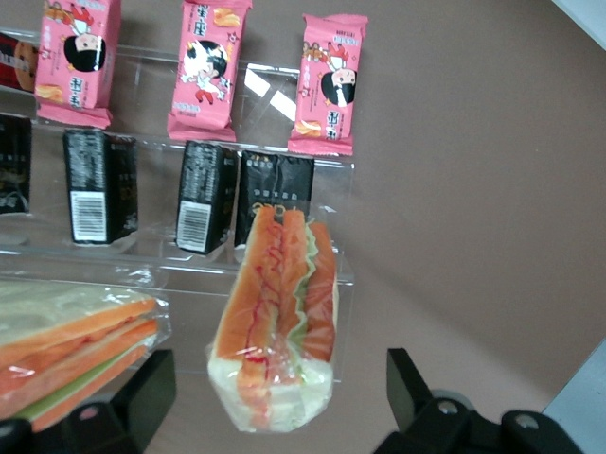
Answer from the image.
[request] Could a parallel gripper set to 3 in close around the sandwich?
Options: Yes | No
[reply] Yes
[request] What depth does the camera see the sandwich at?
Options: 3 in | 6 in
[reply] 6 in
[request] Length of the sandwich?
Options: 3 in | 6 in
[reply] 6 in
